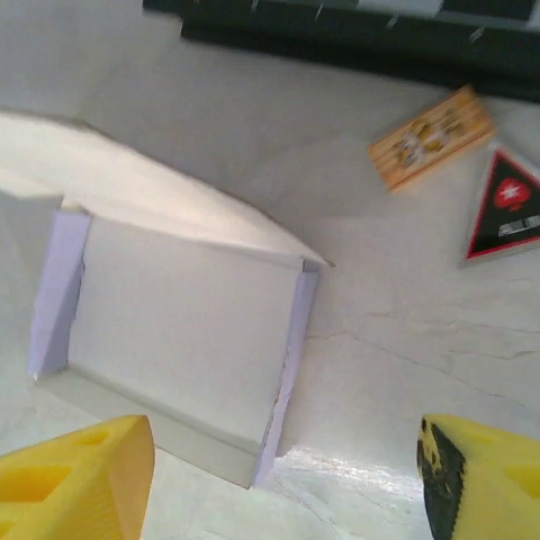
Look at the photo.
Facing the lens head-on, would the small orange tiger-printed block near 451,128 be off to your right or left?
Options: left | right
left
Suppose the image is cut in two down the middle and only the right piece is saved. Is the part of the paper box near 173,303 in the saved piece?
Options: no | yes
no
Suppose a fan blew on the small orange tiger-printed block near 451,128 from the side that faces away from the centre of the picture. Which way would it get pushed, left or right?
Options: left | right
left
